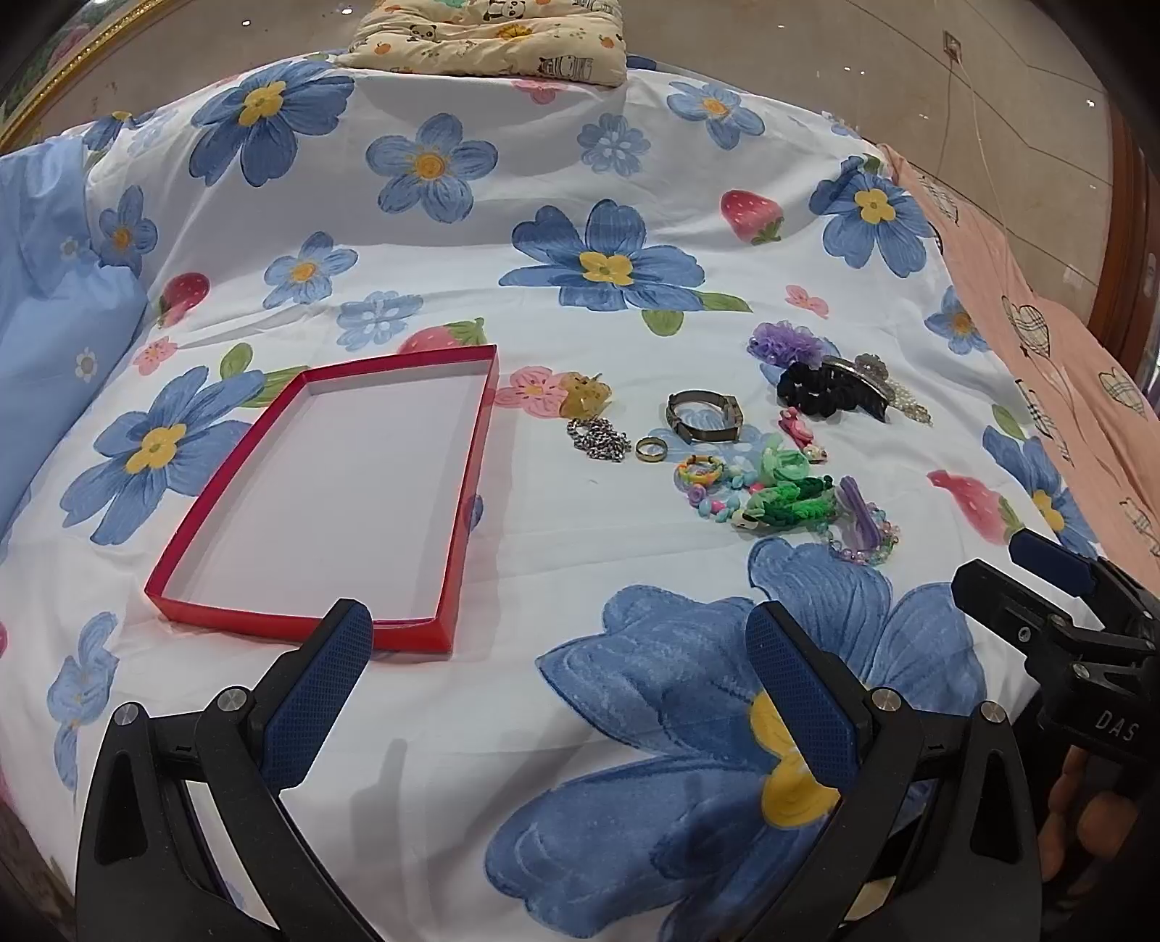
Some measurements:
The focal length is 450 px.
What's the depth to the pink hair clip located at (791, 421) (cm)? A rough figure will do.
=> 34 centimetres
